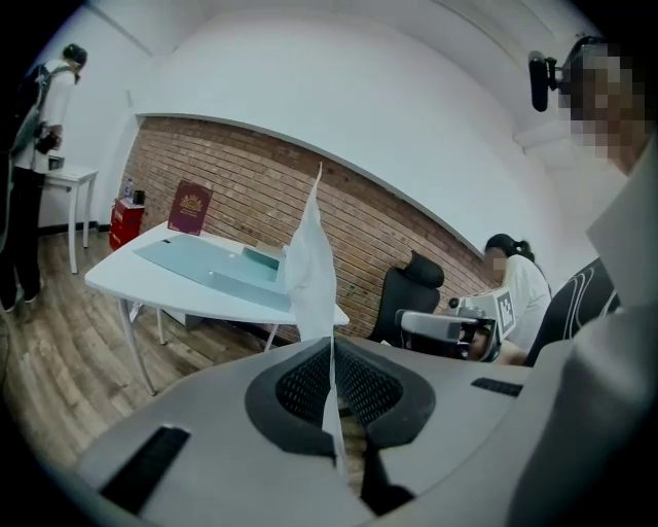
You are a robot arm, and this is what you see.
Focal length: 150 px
**the point at (453, 295) vs the point at (384, 334), which is further away**
Farther: the point at (453, 295)

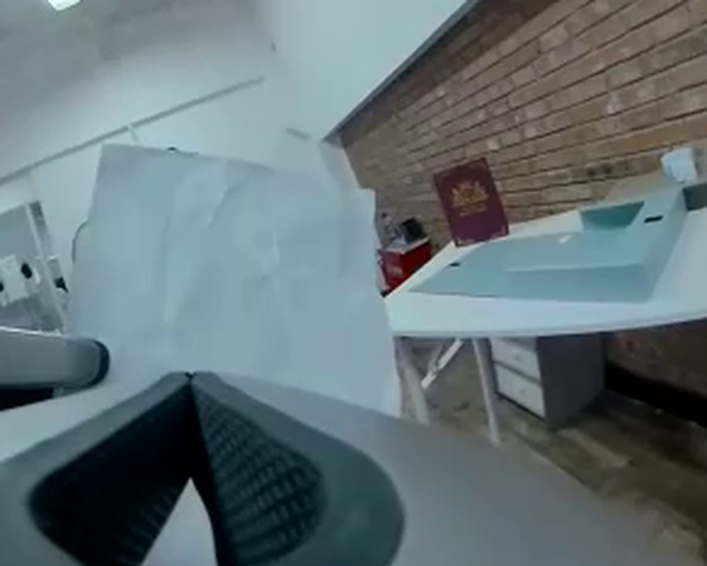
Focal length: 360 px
**the point at (107, 32) vs the point at (470, 204), which is further away**
Farther: the point at (107, 32)

